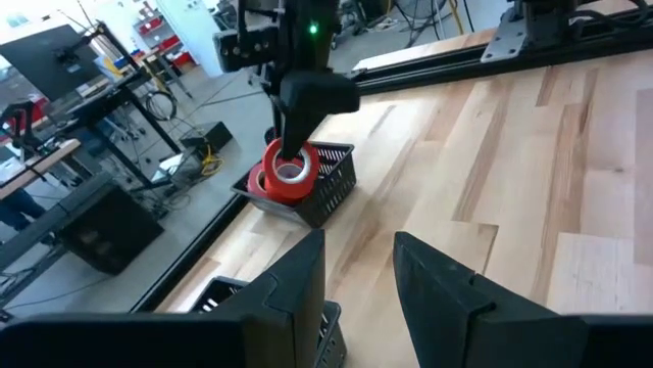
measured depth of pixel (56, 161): 7.7 feet
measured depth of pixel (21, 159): 7.7 feet
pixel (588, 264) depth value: 0.8 feet
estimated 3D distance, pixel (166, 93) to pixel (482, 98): 11.3 feet
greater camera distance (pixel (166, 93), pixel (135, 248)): pixel (166, 93)
